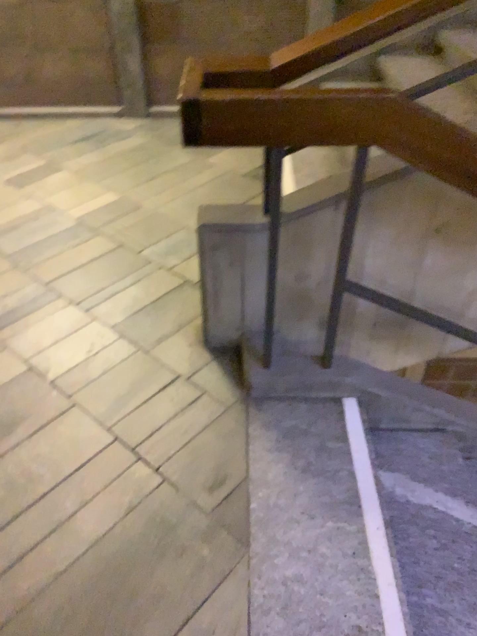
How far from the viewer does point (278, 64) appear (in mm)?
1314

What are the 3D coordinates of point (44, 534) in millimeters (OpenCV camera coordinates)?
(-493, 571, 1360)

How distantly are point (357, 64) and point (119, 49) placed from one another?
1502 millimetres

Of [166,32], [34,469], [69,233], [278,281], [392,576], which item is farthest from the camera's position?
[166,32]

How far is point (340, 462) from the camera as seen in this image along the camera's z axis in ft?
5.01

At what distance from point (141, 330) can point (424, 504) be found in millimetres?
1119

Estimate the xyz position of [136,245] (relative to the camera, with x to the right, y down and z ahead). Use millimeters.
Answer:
(-463, -299, 2438)

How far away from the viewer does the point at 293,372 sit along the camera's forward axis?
172 cm

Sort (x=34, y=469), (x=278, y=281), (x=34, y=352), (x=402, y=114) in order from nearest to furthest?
(x=402, y=114) → (x=34, y=469) → (x=278, y=281) → (x=34, y=352)

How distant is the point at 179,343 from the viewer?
75.7 inches

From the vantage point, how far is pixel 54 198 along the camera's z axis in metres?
2.82

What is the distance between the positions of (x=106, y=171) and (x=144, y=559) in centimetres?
232

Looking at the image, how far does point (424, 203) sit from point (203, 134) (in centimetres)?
70

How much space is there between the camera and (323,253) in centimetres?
163

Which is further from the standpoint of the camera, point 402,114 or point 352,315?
point 352,315

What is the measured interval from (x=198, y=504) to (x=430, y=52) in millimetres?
2879

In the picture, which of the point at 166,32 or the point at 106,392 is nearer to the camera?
the point at 106,392

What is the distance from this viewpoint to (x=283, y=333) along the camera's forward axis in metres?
1.84

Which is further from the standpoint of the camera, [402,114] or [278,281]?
[278,281]

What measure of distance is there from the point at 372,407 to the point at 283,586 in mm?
682

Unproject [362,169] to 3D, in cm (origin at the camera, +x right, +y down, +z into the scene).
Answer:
(36, -41, 154)

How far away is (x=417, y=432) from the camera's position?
5.91 ft

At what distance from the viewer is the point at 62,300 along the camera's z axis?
6.98ft
